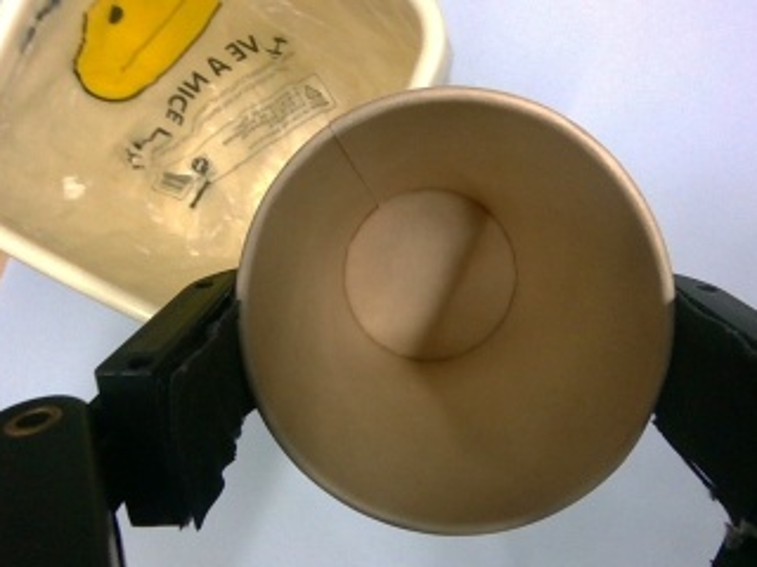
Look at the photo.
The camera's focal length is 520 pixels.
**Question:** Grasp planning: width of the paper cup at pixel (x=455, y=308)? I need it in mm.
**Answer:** 72

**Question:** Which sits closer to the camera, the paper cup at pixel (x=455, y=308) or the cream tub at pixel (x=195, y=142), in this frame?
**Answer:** paper cup

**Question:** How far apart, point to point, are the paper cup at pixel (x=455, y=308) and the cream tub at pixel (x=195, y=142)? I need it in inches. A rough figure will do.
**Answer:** 9

